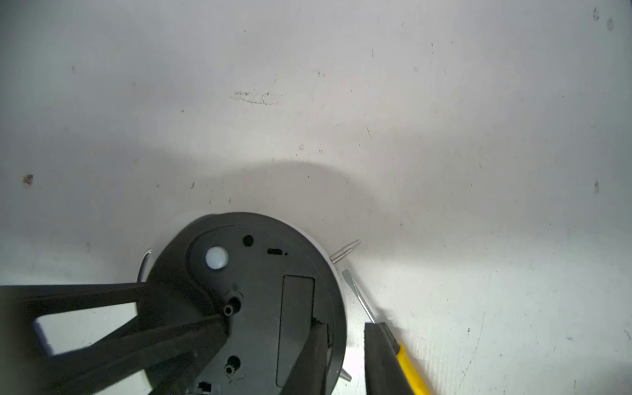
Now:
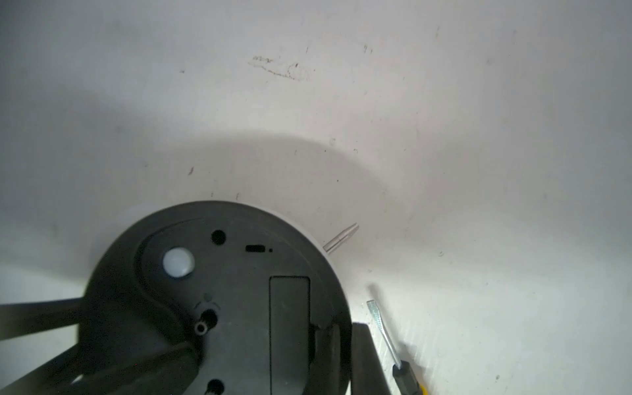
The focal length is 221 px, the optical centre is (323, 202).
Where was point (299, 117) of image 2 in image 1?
[273, 131]
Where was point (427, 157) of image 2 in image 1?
[376, 148]
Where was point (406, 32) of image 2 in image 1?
[346, 59]
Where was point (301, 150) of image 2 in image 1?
[277, 156]
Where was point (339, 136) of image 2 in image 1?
[305, 141]
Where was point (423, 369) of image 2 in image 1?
[400, 330]
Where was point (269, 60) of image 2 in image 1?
[246, 93]
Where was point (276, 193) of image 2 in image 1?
[260, 192]
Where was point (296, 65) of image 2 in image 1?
[267, 94]
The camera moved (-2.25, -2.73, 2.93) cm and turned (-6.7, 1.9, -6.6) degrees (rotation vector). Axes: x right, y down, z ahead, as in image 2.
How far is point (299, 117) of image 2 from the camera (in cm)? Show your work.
In image 1: (273, 131)
Lens distortion: small
Corrected for the turn = (273, 131) rotated by (6.7, -1.9, 6.6) degrees = (273, 94)
Parallax in x = 273 - 299 = -26 px
Pixels from centre = 273 - 323 = -50 px
Depth = (focal length * move right - pixels from centre * move ahead) / parallax = (221 * (-2.25) - (-50) * 2.93) / (-26) = (-497.25 - (-146.5)) / (-26) = -350.75 / (-26) = 13.5 cm
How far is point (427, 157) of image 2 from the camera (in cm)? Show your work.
In image 1: (376, 148)
Lens distortion: small
Corrected for the turn = (376, 148) rotated by (6.7, -1.9, 6.6) degrees = (378, 127)
Parallax in x = 378 - 427 = -49 px
Pixels from centre = 378 - 323 = 55 px
Depth = (focal length * move right - pixels from centre * move ahead) / parallax = (221 * (-2.25) - 55 * 2.93) / (-49) = (-497.25 - 161.15) / (-49) = -658.4 / (-49) = 13.4 cm
